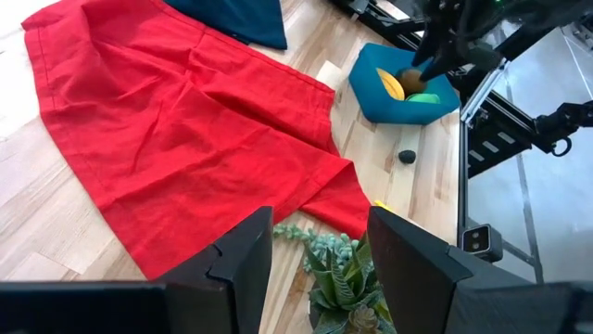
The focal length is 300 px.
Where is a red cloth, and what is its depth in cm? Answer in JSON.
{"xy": [186, 122], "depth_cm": 35.6}
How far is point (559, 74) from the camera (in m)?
3.88
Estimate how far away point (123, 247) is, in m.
0.28
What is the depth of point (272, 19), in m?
0.54
